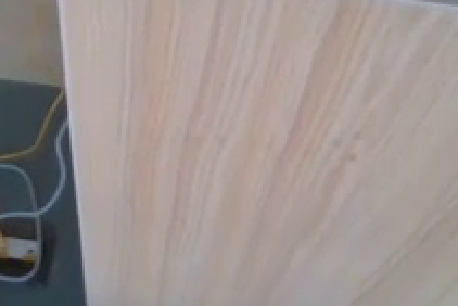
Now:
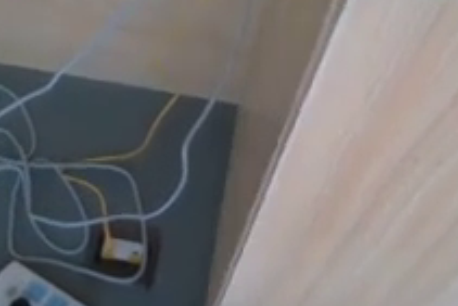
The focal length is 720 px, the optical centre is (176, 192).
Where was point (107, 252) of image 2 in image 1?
[1, 252]
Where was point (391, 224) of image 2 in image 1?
[207, 207]
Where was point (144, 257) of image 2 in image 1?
[38, 254]
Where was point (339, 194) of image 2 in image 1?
[143, 179]
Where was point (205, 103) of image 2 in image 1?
hidden
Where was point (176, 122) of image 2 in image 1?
hidden
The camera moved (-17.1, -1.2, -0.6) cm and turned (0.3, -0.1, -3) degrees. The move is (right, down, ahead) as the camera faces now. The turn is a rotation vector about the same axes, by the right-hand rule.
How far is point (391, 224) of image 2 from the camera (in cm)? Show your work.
In image 1: (207, 207)
Lens distortion: small
Corrected for the turn = (207, 207) rotated by (-0.3, 0.1, 3) degrees = (207, 212)
Parallax in x = 207 − 391 = -184 px
Pixels from centre = 207 − 176 = 31 px
Depth = (focal length × move right − pixels from centre × move ahead) ÷ parallax = (720 × (-17.1) − 31 × (-0.6)) ÷ (-184) = (-12312 − (-18.6)) ÷ (-184) = -12293.4 ÷ (-184) = 66.8 cm
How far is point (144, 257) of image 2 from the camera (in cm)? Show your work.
In image 1: (38, 254)
Lens distortion: small
Corrected for the turn = (38, 254) rotated by (-0.3, 0.1, 3) degrees = (36, 250)
Parallax in x = 36 − 144 = -108 px
Pixels from centre = 36 − 176 = -140 px
Depth = (focal length × move right − pixels from centre × move ahead) ÷ parallax = (720 × (-17.1) − (-140) × (-0.6)) ÷ (-108) = (-12312 − 84) ÷ (-108) = -12396 ÷ (-108) = 114.8 cm
